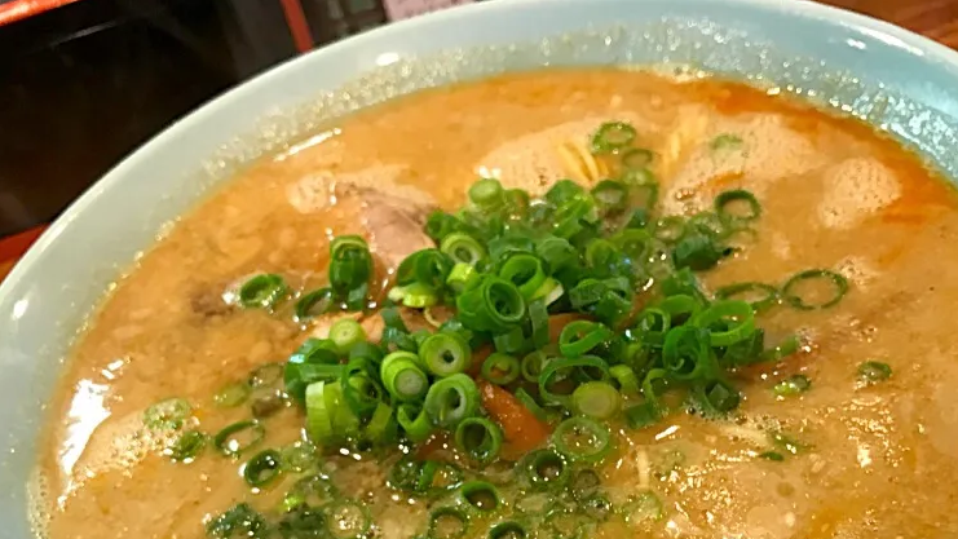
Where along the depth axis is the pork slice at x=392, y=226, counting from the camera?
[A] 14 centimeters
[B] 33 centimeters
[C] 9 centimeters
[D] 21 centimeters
[B]
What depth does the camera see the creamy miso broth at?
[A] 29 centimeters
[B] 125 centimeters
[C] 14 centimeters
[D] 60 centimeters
[A]
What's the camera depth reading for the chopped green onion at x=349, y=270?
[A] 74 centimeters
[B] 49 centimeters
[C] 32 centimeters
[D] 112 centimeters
[C]
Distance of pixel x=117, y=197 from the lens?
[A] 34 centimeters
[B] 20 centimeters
[A]
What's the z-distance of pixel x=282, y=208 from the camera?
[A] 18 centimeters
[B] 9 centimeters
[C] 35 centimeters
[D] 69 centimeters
[C]
